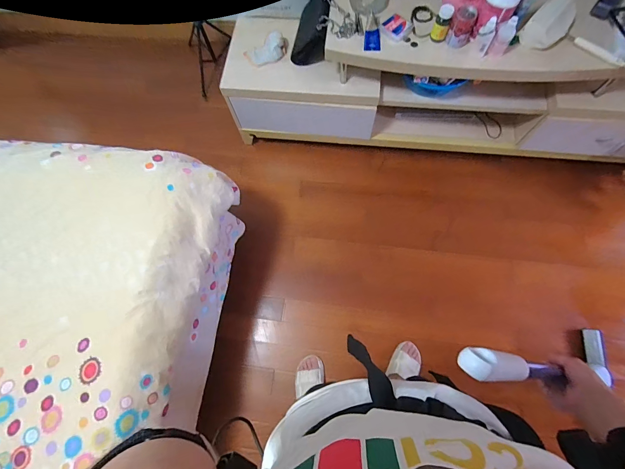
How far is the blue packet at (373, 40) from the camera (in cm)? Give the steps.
Edge pixels: (377, 28), (377, 51)
Physical span ≈ 7.6 cm
Span in pixels = 51 − 28 = 23 px
Focal length ≈ 310 px
Depth = focal length × physical span ÷ span in pixels = 310 × 7.6 ÷ 23 = 102.4 cm
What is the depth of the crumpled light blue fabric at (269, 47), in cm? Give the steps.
Edge pixels: (251, 63), (285, 38)
Physical span ≈ 16.3 cm
Span in pixels = √((285 − 251)² + (63 − 38)²) = 42 px
Depth = focal length × physical span ÷ span in pixels = 310 × 16.3 ÷ 42 = 120.3 cm
